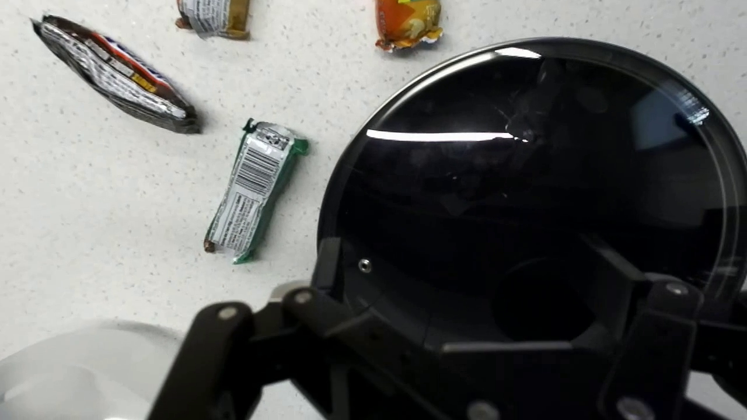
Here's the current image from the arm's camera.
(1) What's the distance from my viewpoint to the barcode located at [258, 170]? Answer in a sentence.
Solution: Seen from the camera, the barcode located at [258, 170] lies at a depth of 32.1 cm.
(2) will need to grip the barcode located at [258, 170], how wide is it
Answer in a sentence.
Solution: Edge to edge, the barcode located at [258, 170] spans 2.7 cm.
